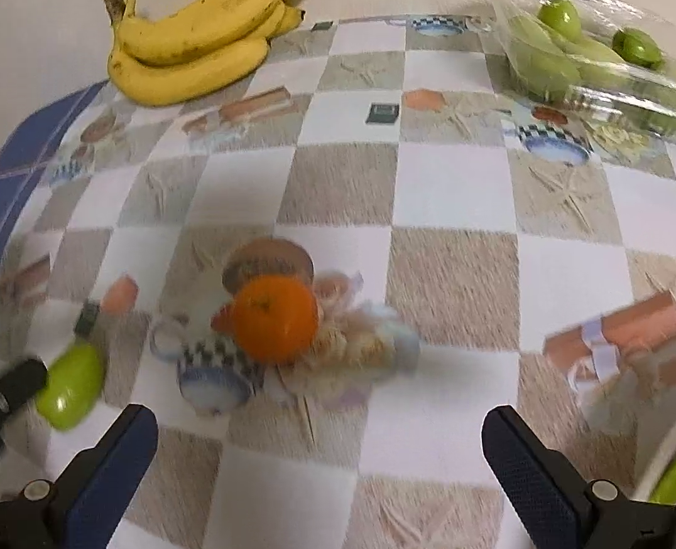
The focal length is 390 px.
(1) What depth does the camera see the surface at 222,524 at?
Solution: 14.7 cm
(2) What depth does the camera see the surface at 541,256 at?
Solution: 17.5 cm
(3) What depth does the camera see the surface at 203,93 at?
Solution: 30.0 cm
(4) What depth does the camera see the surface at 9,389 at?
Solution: 10.7 cm
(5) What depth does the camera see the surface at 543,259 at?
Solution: 17.4 cm
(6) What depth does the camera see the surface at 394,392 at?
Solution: 16.3 cm
